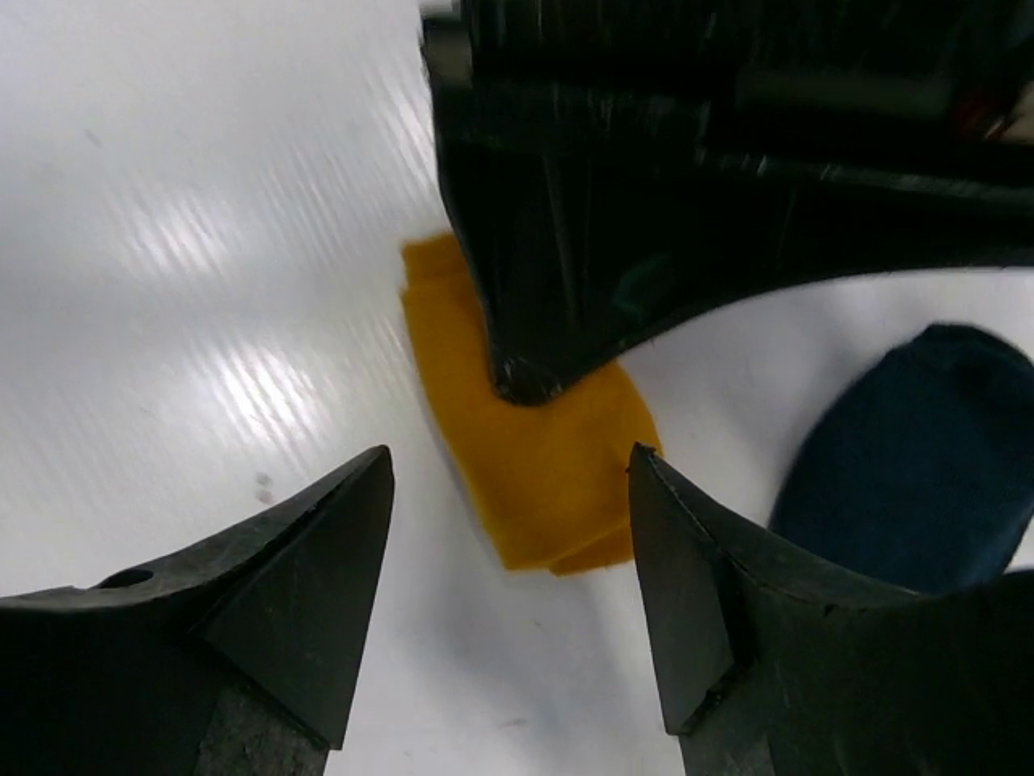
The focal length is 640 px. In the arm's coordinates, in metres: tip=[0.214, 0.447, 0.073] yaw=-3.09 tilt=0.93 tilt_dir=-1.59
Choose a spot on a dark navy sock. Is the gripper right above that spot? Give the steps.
Dark navy sock: at (910, 484)
Spot straight below the gripper: (502, 457)
Offset right in the image ≈ 0.139 m
Offset up in the image ≈ -0.011 m
Image right, in the arm's axes = (cos(yaw), sin(yaw)) = (cos(-3.09), sin(-3.09)) = (-0.999, -0.052)
Image up, in the arm's axes = (-sin(yaw), cos(yaw)) = (0.052, -0.999)
Move = offset right * image right + offset up * image up = 0.139 * (-0.999, -0.052) + (-0.011) * (0.052, -0.999) = (-0.139, 0.004) m
Goal = tip + move = (0.214, 0.447) + (-0.139, 0.004) = (0.075, 0.451) m
Length of the move = sqrt((-0.139)^2 + 0.004^2) = 0.139 m
Lined up (within 0.02 m)? 0.139 >= 0.02, so no
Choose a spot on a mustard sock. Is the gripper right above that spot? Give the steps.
Mustard sock: at (543, 468)
Spot straight below the gripper: (502, 457)
Offset right in the image ≈ 0.011 m
Offset up in the image ≈ -0.003 m
Image right, in the arm's axes = (cos(yaw), sin(yaw)) = (cos(-3.09), sin(-3.09)) = (-0.999, -0.052)
Image up, in the arm's axes = (-sin(yaw), cos(yaw)) = (0.052, -0.999)
Move = offset right * image right + offset up * image up = 0.011 * (-0.999, -0.052) + (-0.003) * (0.052, -0.999) = (-0.011, 0.002) m
Goal = tip + move = (0.214, 0.447) + (-0.011, 0.002) = (0.203, 0.449) m
Length of the move = sqrt((-0.011)^2 + 0.002^2) = 0.011 m
Lined up (within 0.02 m)? 0.011 < 0.02, so yes
